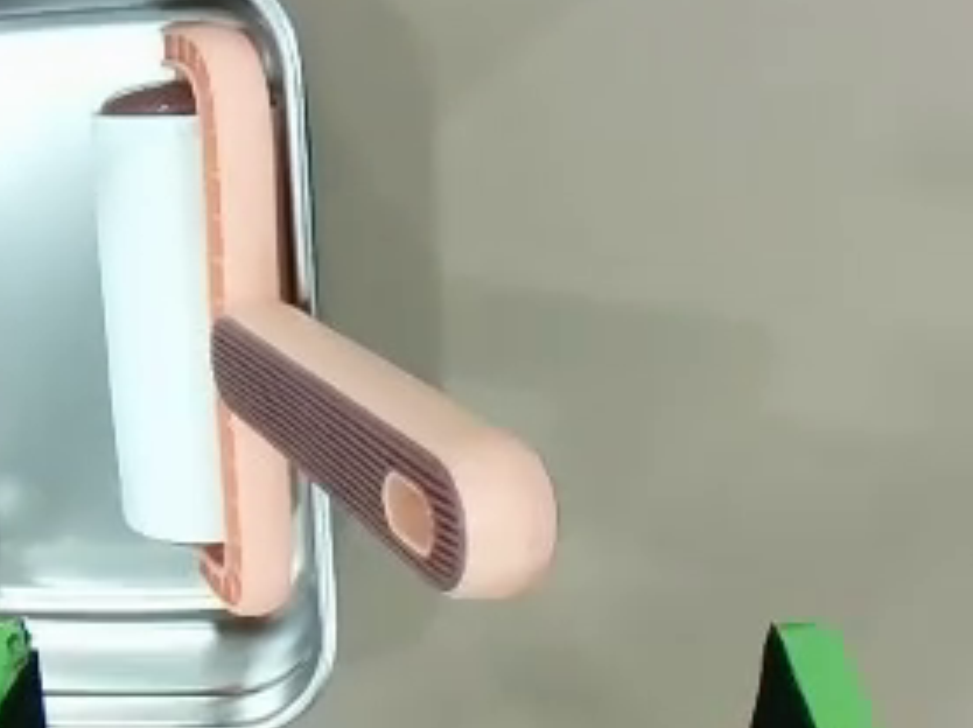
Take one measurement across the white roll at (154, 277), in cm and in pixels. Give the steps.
True size: about 9.8 cm
Opposite edges: (145, 118), (169, 540)
Size in pixels = sqrt((169 - 145)^2 + (540 - 118)^2) = 423 px
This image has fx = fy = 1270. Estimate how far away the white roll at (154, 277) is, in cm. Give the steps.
Distance = focal length * true size / size in pixels = 1270 * 9.8 / 423 = 29.4 cm
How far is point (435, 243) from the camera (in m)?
0.319
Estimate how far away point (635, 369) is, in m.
0.328
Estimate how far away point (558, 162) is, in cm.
31.4
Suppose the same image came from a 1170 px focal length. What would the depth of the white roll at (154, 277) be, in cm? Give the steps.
Distance = focal length * true size / size in pixels = 1170 * 9.8 / 423 = 27.1 cm
